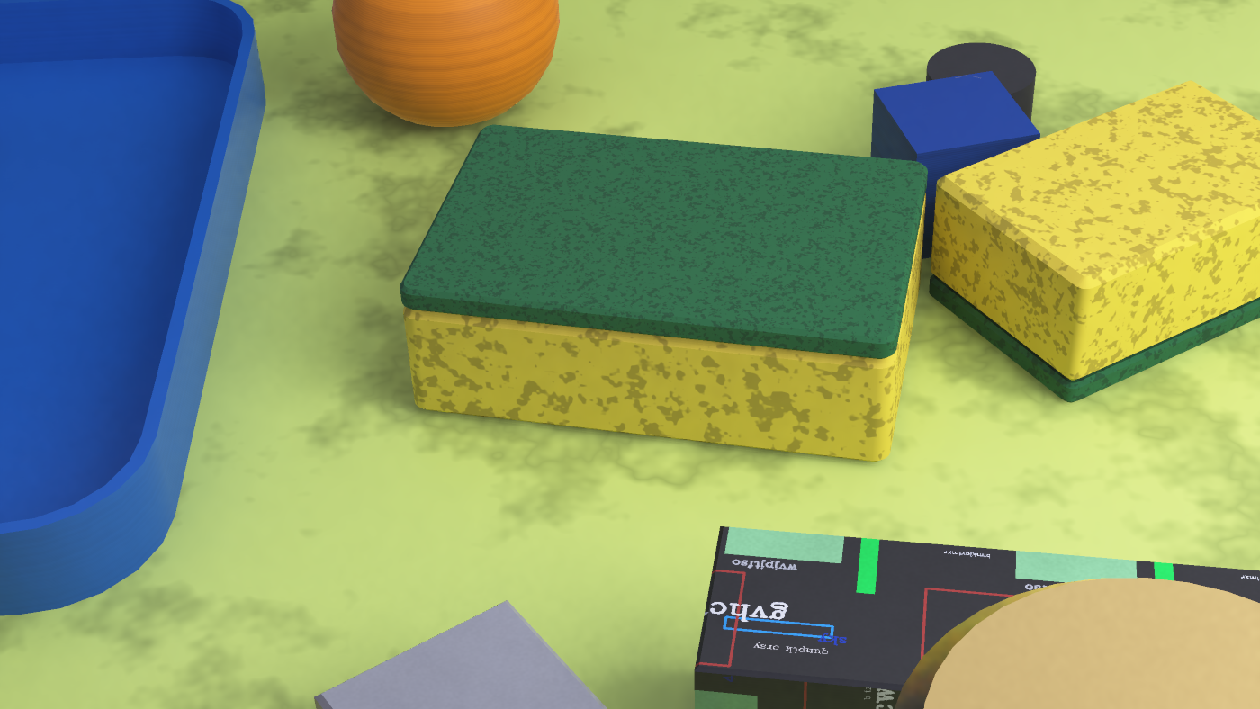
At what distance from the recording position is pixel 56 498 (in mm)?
458

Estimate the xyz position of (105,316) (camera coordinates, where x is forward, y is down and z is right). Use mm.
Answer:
(512, -10, -134)

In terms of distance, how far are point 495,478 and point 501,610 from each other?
7.5 centimetres

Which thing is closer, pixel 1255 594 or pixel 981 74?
pixel 1255 594

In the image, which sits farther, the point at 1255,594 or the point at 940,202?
the point at 940,202

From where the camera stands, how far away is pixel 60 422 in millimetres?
479

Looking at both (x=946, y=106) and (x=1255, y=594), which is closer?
(x=1255, y=594)

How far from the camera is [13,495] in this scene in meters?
0.459

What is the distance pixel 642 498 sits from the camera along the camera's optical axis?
0.455 m

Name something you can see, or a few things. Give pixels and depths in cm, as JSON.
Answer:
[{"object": "sponge", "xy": [1107, 240], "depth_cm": 46.6}]

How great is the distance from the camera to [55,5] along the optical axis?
0.607m

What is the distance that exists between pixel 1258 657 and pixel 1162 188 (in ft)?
0.830

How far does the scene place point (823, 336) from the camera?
441 millimetres

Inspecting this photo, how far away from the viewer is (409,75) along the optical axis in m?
0.552

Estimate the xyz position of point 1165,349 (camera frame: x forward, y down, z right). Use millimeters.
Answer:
(484, -1, 129)

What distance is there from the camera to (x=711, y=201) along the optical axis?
483 mm

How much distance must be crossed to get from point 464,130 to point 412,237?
2.18 inches

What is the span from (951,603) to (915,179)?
0.149 m
